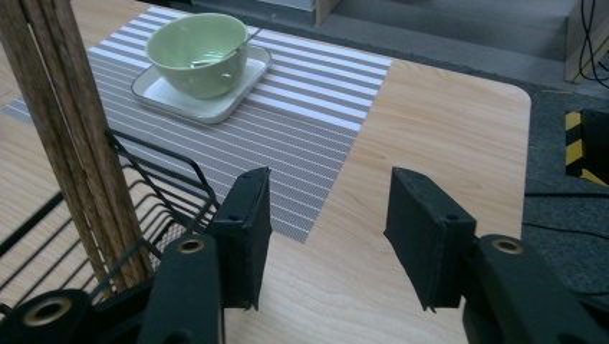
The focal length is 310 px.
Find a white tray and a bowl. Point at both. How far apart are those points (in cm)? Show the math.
White tray: pixel (155, 92), depth ≈ 41.5 cm
Bowl: pixel (196, 59), depth ≈ 42.8 cm
Difference across the image ≈ 6.9 cm
Depth difference = 42.8 - 41.5 = 1.3 cm
Distance = √(difference across the image² + depth difference²) = √(6.9² + 1.3²) = 7.0 cm
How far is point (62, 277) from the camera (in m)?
0.275
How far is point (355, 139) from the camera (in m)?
0.355
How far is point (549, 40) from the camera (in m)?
1.418
